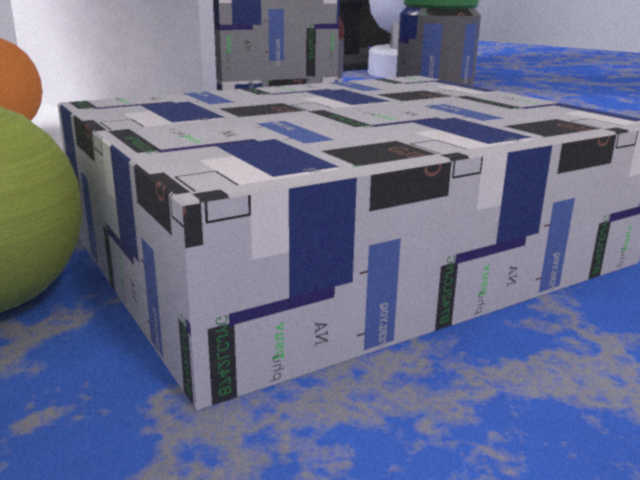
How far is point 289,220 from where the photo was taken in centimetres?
16.7

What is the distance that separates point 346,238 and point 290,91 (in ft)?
0.48

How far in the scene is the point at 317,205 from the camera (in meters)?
0.17

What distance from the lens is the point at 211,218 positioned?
15.5cm

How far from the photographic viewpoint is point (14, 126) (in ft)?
0.66

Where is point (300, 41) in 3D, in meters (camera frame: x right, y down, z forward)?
(-0.013, -0.128, 0.407)

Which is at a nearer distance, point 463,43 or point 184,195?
point 184,195

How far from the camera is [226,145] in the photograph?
0.20 meters

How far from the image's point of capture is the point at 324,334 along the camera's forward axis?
187 mm

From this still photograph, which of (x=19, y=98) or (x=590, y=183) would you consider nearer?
(x=590, y=183)

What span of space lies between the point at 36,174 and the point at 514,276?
6.48 inches

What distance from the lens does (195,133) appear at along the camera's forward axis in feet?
0.71

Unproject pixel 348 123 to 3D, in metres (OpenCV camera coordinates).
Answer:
(0.011, -0.044, 0.237)

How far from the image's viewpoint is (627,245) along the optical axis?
0.853 ft

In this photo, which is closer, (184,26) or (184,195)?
(184,195)

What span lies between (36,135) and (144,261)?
60 millimetres

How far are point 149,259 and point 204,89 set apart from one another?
22.1cm
